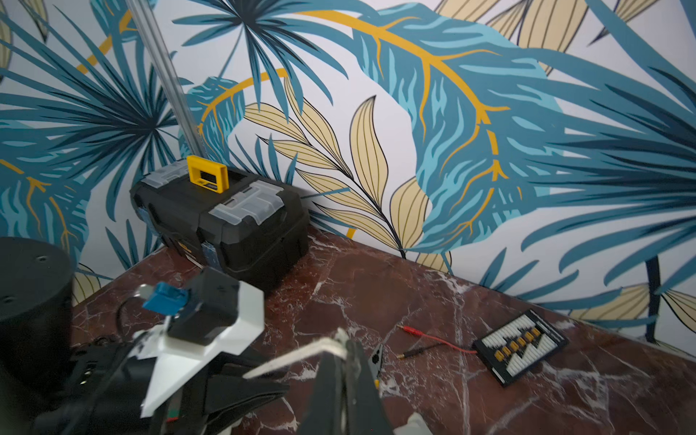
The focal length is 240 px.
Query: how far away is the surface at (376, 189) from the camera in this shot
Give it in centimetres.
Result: 54.8 centimetres
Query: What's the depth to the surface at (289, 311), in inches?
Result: 19.9 inches
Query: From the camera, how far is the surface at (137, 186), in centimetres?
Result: 57.7 centimetres
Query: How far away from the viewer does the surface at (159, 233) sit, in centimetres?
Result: 59.2 centimetres
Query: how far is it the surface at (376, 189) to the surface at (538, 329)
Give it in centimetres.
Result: 37.8 centimetres
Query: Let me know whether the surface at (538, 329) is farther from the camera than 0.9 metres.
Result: no
